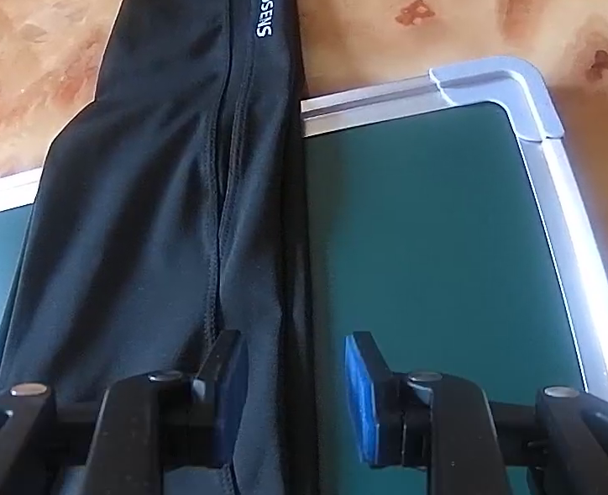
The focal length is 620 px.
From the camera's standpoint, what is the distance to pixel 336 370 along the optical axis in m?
0.209

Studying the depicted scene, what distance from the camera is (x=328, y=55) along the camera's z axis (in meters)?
0.289

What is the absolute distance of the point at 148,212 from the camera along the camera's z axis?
0.250m

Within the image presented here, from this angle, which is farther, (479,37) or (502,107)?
(479,37)

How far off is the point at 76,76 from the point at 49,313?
0.511 ft

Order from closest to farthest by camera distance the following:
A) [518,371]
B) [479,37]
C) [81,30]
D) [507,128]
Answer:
[518,371] < [507,128] < [479,37] < [81,30]

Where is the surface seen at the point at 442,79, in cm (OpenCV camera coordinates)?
(5.6, -6.8, 24.4)

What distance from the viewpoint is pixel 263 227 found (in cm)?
23.0

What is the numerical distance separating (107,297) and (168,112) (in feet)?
0.285

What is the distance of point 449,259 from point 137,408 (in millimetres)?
153

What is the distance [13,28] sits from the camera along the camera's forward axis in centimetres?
37.4

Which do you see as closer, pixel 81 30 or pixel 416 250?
pixel 416 250

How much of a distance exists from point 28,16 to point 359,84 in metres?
0.248

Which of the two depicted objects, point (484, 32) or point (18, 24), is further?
point (18, 24)

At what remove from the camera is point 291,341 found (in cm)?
21.4

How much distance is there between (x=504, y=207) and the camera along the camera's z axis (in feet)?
0.722

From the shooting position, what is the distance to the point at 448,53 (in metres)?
0.272

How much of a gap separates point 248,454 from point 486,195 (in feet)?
0.409

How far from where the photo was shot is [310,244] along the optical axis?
0.232 meters

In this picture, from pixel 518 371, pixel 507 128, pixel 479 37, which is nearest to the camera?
pixel 518 371

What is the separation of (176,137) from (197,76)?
4.7 cm

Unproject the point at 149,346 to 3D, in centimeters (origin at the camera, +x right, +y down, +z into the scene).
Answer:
(-5.6, 3.7, 22.4)

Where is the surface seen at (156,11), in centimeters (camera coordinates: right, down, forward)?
(-8.3, -13.1, 32.6)
